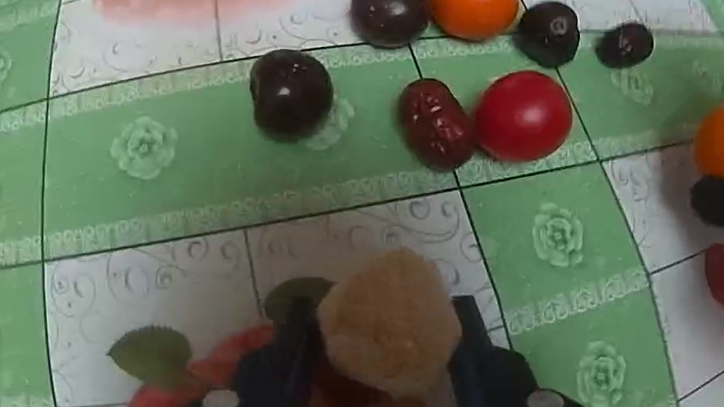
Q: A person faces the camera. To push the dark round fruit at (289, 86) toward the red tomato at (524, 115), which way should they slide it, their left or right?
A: left
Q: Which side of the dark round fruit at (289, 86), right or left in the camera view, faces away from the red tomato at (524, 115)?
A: left
